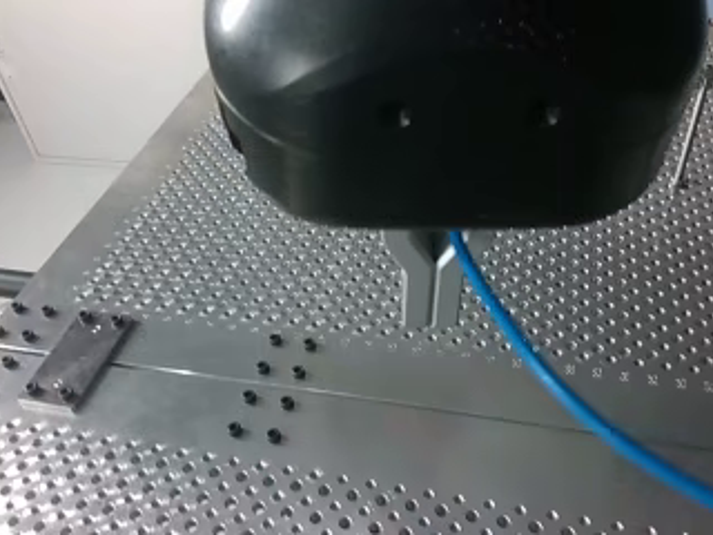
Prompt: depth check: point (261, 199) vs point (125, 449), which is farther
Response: point (261, 199)

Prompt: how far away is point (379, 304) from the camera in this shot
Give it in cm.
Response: 58.5 centimetres

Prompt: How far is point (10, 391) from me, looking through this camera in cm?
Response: 54.6 centimetres

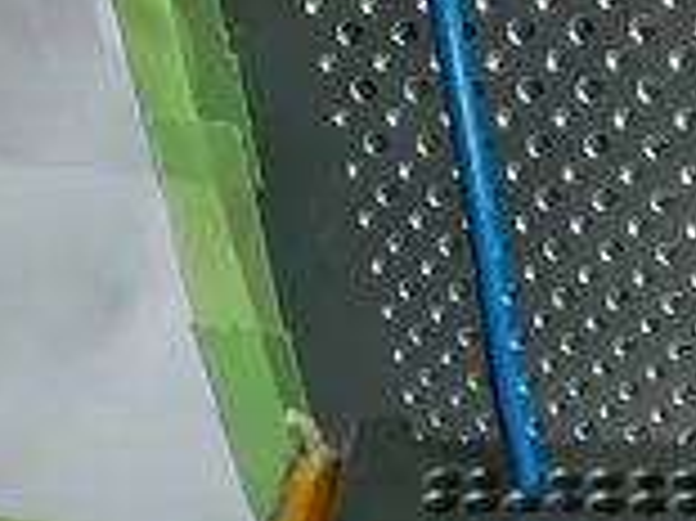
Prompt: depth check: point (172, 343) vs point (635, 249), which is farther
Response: point (172, 343)

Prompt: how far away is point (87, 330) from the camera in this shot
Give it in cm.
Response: 58.6 centimetres

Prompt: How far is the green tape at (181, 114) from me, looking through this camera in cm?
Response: 49.8 centimetres

